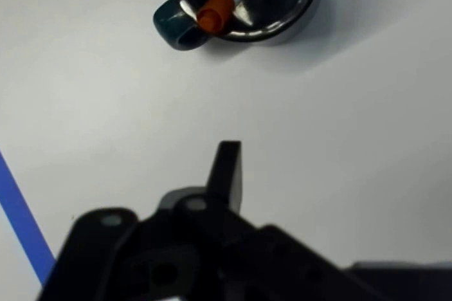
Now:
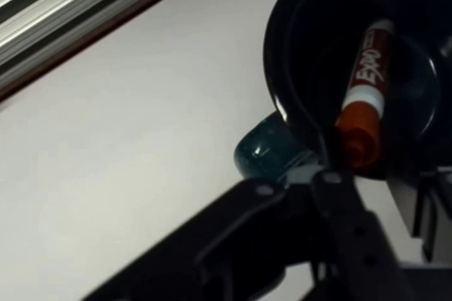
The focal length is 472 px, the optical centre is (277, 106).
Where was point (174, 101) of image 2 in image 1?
out of view
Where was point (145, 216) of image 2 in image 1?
[108, 61]
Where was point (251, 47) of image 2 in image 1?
out of view
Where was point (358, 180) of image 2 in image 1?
[253, 47]
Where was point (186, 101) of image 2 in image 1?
out of view
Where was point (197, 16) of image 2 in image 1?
out of view
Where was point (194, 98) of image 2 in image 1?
out of view
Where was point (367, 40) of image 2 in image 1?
out of view
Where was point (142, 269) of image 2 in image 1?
on the gripper
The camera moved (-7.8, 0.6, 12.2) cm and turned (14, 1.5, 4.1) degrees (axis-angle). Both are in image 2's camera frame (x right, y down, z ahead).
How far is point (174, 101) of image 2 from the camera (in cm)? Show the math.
Same point in image 1: out of view, so can't triangulate
Estimated depth: about 29.5 cm
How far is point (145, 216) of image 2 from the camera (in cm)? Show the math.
Same point in image 1: (108, 61)
Lens distortion: small
Corrected for the turn = (108, 61) rotated by (-14, -1.5, -4.1) degrees = (93, 190)
Parallax in x = 93 - 145 = -52 px
Pixels from centre = 93 - 277 = -184 px
Depth = (focal length * move right - pixels from centre * move ahead) / parallax = (472 * (-7.8) - (-184) * 12.2) / (-52) = (-3681.6 - (-2244.8)) / (-52) = -1436.8 / (-52) = 27.6 cm
